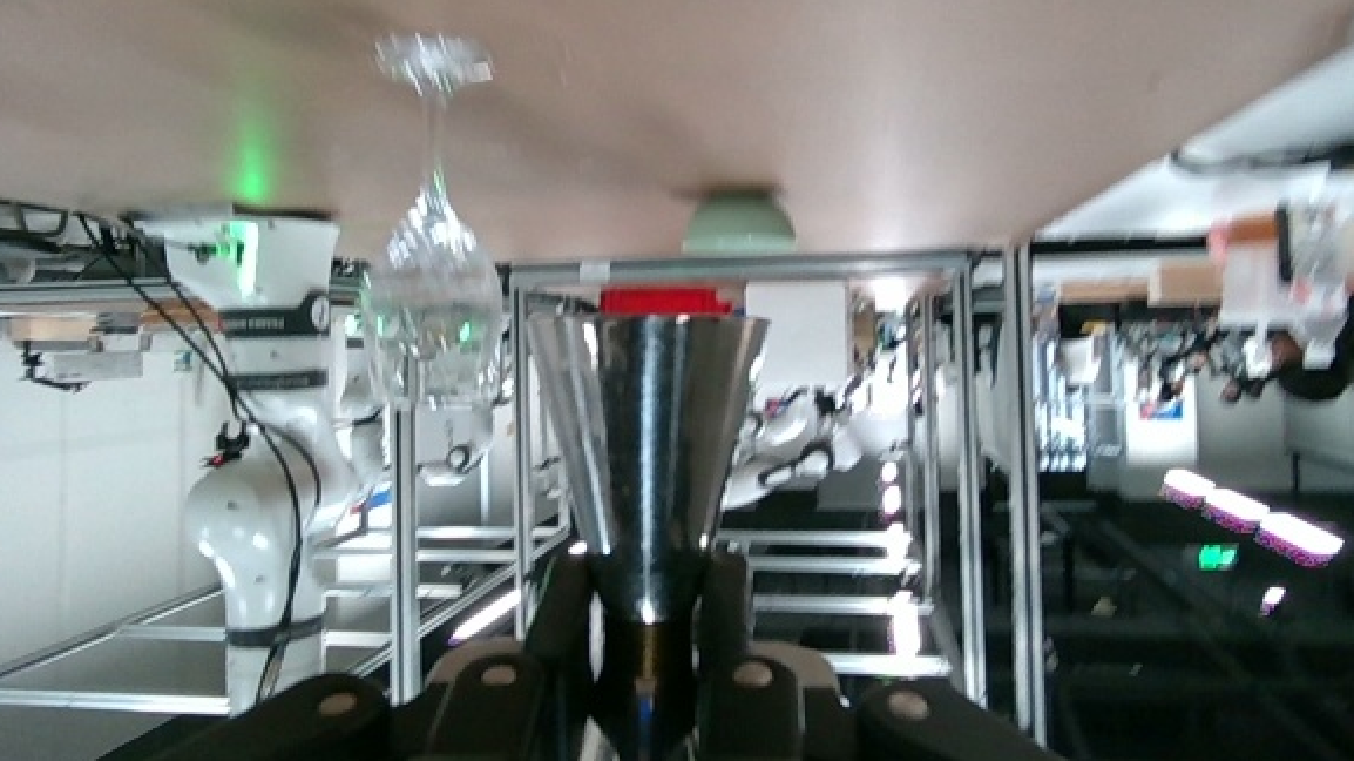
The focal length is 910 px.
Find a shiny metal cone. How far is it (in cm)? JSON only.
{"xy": [646, 393], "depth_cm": 13.1}
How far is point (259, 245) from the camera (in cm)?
105.0
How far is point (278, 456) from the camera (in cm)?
105.0
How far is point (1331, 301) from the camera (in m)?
1.27
